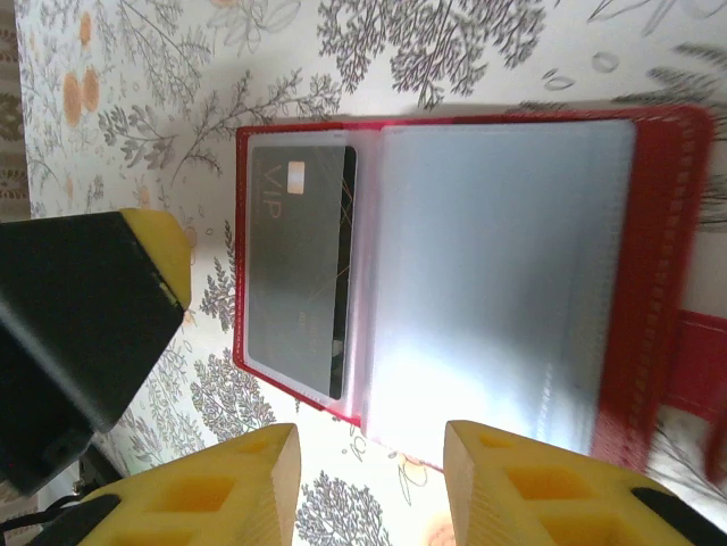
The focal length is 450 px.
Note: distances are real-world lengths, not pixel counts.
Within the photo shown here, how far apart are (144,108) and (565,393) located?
256 millimetres

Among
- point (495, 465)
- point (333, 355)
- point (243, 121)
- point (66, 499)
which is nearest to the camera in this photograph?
point (495, 465)

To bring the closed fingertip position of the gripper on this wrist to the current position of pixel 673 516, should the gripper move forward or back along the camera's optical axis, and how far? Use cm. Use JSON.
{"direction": "back", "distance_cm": 3.7}

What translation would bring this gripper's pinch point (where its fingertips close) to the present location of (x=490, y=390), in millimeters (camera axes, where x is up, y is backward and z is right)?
(3, -30, 33)

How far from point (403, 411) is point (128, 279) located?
0.091 metres

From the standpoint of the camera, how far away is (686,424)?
0.095m

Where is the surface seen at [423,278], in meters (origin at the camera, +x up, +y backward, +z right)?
(-0.002, -0.133, 0.017)

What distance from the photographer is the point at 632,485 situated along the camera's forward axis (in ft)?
0.209

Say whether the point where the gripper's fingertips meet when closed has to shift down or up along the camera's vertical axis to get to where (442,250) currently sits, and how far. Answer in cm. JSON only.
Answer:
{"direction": "up", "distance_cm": 4.2}

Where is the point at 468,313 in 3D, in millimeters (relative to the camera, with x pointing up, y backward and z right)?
(-11, -125, 29)

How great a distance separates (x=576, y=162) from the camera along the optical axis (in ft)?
0.342

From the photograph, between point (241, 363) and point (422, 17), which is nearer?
point (422, 17)

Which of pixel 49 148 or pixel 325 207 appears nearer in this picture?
pixel 325 207

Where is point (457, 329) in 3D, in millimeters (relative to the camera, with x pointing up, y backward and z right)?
(-16, -127, 26)

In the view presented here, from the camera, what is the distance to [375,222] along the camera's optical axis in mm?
143

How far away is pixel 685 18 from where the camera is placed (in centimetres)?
8.8

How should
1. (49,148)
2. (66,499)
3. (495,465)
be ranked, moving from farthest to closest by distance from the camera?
(49,148) > (66,499) > (495,465)

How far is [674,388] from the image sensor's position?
0.096 meters

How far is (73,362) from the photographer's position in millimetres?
112

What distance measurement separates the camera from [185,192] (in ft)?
0.751

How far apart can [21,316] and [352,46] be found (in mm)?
122

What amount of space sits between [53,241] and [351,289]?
0.278 feet

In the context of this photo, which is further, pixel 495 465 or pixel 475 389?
pixel 475 389

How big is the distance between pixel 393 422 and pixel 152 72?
0.223 metres

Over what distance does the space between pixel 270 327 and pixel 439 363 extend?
0.078 meters

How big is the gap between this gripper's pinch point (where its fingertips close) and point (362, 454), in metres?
0.076

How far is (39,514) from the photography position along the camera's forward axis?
0.299m
